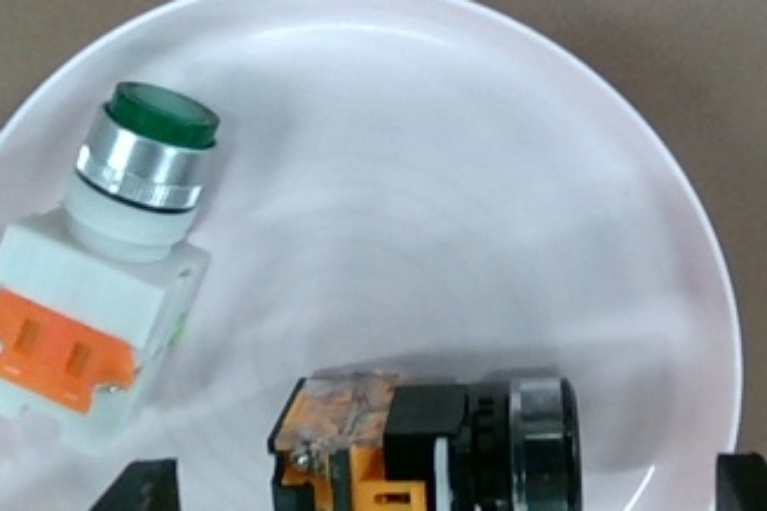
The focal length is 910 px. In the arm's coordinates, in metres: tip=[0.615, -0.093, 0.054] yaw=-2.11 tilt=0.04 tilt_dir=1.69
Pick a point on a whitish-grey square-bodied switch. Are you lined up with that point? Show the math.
Whitish-grey square-bodied switch: at (99, 273)
Where the gripper would land: (468, 350)
Gap right in the picture ≈ -0.077 m
Gap up in the picture ≈ 0.029 m
Picture right, in the arm's axes = (cos(yaw), sin(yaw)) = (cos(-2.11), sin(-2.11)) = (-0.513, -0.858)
Picture up, in the arm's axes = (-sin(yaw), cos(yaw)) = (0.858, -0.513)
Move = gap right · picture right + gap up · picture up = -0.077 · (-0.513, -0.858) + 0.029 · (0.858, -0.513) = (0.064, 0.051) m
New position = tip + move = (0.615, -0.093) + (0.064, 0.051) = (0.679, -0.042) m
Distance to move = √(0.064² + 0.051²) = 0.082 m
Lined up (within 0.02 m)? 0.082 ≥ 0.02, so no
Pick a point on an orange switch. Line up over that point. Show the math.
Orange switch: at (423, 462)
Where the gripper would land: (468, 350)
Gap right in the picture ≈ -0.008 m
Gap up in the picture ≈ -0.012 m
Picture right, in the arm's axes = (cos(yaw), sin(yaw)) = (cos(-2.11), sin(-2.11)) = (-0.513, -0.858)
Picture up, in the arm's axes = (-sin(yaw), cos(yaw)) = (0.858, -0.513)
Move = gap right · picture right + gap up · picture up = -0.008 · (-0.513, -0.858) + (-0.012) · (0.858, -0.513) = (-0.006, 0.013) m
New position = tip + move = (0.615, -0.093) + (-0.006, 0.013) = (0.609, -0.080) m
Distance to move = √((-0.006)² + 0.013²) = 0.014 m
Already lined up (within 0.02 m)? 0.014 < 0.02, so yes
